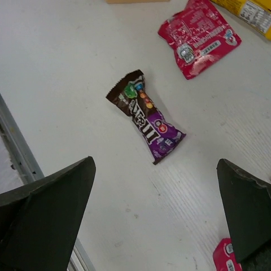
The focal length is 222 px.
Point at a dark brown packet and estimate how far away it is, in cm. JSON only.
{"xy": [148, 124], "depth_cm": 29.3}
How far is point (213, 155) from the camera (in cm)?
29.7
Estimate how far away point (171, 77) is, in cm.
32.3
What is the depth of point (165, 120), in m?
0.32
